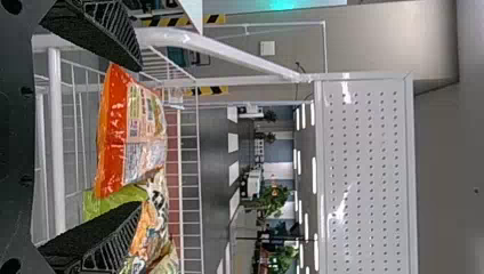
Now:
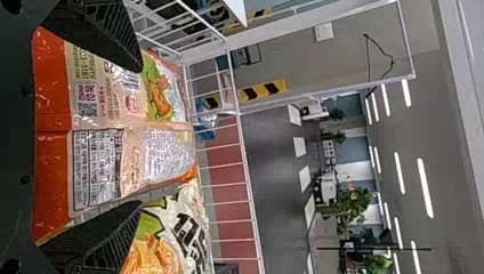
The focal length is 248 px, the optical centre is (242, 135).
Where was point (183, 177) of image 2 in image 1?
[157, 167]
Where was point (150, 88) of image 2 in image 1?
[155, 117]
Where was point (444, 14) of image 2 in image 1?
[315, 98]
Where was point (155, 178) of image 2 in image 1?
[150, 168]
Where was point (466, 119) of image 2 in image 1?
[316, 153]
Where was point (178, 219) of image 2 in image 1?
[153, 194]
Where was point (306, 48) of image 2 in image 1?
hidden
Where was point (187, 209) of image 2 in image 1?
[159, 188]
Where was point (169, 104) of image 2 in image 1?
[160, 123]
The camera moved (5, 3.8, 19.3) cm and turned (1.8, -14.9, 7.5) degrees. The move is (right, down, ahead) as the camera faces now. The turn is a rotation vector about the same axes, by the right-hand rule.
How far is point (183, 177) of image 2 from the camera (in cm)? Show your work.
Same point in image 1: (157, 167)
Lens distortion: small
Corrected for the turn = (157, 167) rotated by (-1.8, 14.9, -7.5) degrees = (229, 179)
Shift in x = 229 − 183 = 46 px
Pixels from centre = 229 − 242 = -13 px
Depth = (focal length × move right − pixels from centre × move ahead) ÷ shift = (248 × 5 − (-13) × 19.3) ÷ 46 = (1240 − (-250.9)) ÷ 46 = 1490.9 ÷ 46 = 32.4 cm
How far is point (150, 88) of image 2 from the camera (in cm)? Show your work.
Same point in image 1: (155, 117)
Lens distortion: small
Corrected for the turn = (155, 117) rotated by (-1.8, 14.9, -7.5) degrees = (222, 132)
Shift in x = 222 − 150 = 72 px
Pixels from centre = 222 − 242 = -20 px
Depth = (focal length × move right − pixels from centre × move ahead) ÷ shift = (248 × 5 − (-20) × 19.3) ÷ 72 = (1240 − (-386)) ÷ 72 = 1626 ÷ 72 = 22.6 cm
